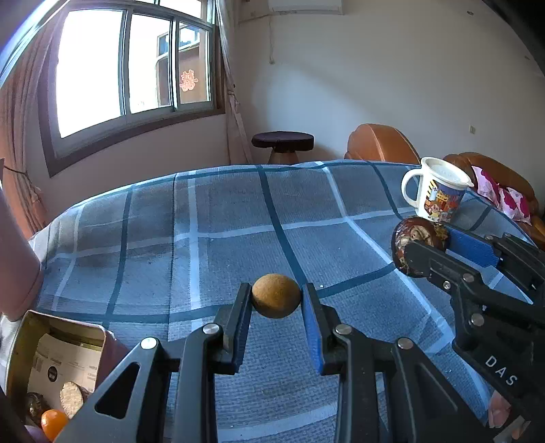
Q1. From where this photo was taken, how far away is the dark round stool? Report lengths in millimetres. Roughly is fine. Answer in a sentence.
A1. The range from the camera to the dark round stool is 1834 millimetres.

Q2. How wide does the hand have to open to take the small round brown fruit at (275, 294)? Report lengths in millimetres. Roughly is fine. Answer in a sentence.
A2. A gripper closing on the small round brown fruit at (275, 294) needs an opening of about 26 millimetres.

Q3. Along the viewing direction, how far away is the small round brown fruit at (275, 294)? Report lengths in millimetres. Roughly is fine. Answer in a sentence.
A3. The small round brown fruit at (275, 294) lies at roughly 105 millimetres from the camera.

